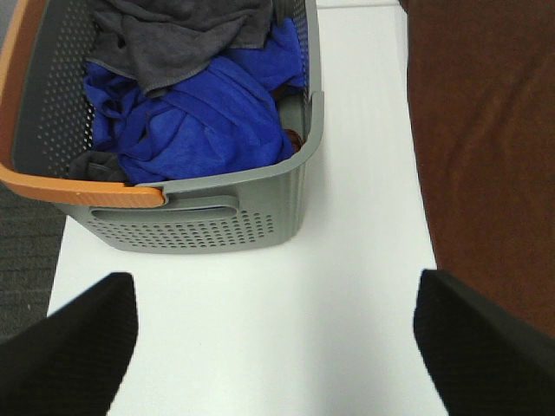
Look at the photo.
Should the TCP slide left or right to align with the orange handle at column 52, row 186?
left

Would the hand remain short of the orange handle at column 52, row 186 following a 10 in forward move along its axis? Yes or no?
no

